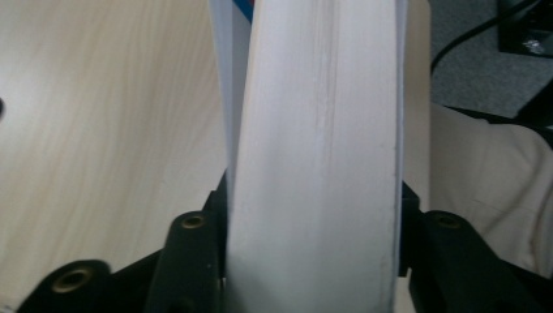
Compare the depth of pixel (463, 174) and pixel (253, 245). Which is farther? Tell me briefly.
Probably pixel (463, 174).
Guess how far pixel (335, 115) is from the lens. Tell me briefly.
0.074 m, roughly.
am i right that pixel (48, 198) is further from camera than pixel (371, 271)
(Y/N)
Y.
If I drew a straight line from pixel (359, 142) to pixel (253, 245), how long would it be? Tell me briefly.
Around 0.038 m.
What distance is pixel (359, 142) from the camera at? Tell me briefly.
Close to 0.073 m.
